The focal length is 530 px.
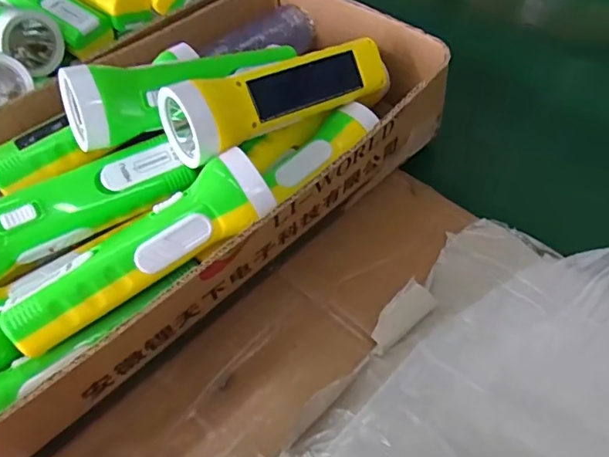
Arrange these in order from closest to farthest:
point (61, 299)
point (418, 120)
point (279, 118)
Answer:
1. point (61, 299)
2. point (279, 118)
3. point (418, 120)

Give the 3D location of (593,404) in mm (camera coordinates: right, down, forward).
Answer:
(170, 104, 306)

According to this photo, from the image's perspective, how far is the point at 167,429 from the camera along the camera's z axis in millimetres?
328

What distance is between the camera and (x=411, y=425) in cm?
31.6

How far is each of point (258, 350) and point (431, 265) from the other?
5.40 inches

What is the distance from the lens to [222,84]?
0.331m

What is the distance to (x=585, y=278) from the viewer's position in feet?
1.150

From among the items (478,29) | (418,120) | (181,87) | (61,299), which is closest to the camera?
(61,299)

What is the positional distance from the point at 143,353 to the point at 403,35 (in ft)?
0.978

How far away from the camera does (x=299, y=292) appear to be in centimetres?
37.3

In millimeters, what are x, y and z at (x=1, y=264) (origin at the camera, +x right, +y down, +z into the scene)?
(-185, 22, 331)

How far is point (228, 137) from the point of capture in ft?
1.081

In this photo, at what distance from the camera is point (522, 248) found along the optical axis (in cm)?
37.2

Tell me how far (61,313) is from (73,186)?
0.285 ft

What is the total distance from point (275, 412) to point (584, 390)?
187 mm

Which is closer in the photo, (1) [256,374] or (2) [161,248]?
(2) [161,248]

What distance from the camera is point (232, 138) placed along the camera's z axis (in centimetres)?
33.3

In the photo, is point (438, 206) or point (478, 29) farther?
point (478, 29)

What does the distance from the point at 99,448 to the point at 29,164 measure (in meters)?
0.189

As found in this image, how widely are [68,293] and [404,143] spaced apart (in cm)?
25.6

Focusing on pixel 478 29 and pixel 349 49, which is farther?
pixel 478 29

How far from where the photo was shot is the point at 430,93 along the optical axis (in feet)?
1.251

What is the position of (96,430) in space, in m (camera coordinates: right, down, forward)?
(-0.127, 0.124, 0.329)
